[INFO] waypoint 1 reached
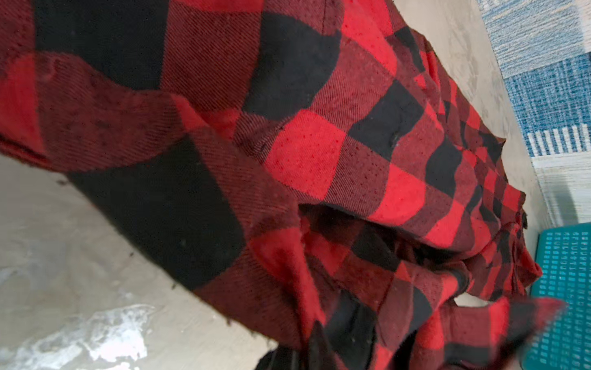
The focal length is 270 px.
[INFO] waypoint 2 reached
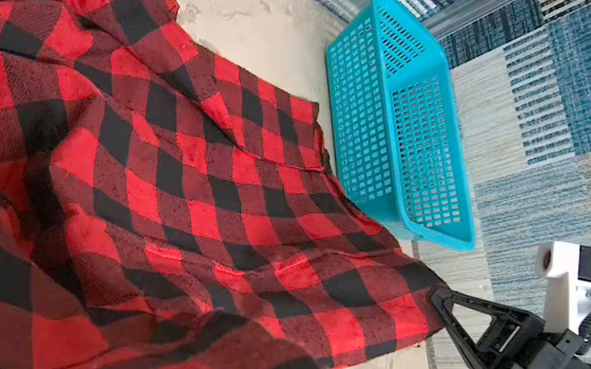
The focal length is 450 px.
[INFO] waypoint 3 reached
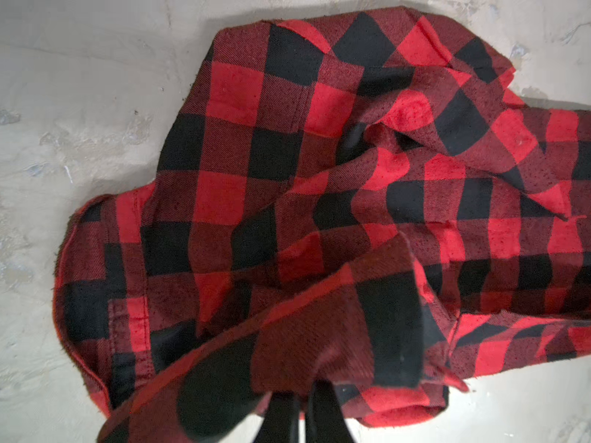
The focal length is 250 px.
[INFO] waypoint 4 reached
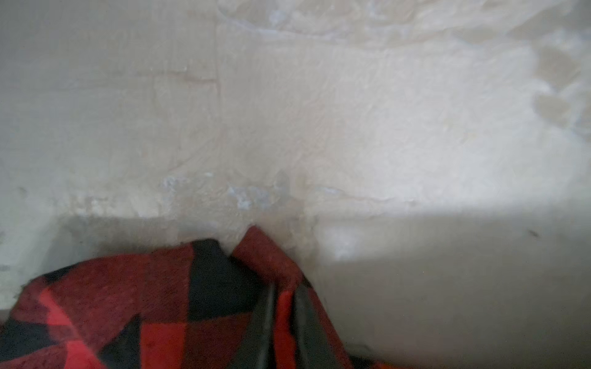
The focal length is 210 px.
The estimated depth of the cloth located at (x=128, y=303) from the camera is 0.10 meters.
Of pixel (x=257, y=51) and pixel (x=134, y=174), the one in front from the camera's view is pixel (x=257, y=51).
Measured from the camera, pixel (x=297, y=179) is 0.09 meters away.
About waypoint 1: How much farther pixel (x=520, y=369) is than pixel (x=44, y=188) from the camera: 0.37 meters.
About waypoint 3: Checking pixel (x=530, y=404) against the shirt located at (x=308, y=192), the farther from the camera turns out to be pixel (x=530, y=404).
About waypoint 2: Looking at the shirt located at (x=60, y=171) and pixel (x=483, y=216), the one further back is pixel (x=483, y=216).
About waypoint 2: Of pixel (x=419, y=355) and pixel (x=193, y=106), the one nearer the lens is pixel (x=193, y=106).
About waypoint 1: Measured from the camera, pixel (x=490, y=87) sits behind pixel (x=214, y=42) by 0.32 meters.
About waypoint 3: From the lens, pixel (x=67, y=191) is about 0.19 meters away.
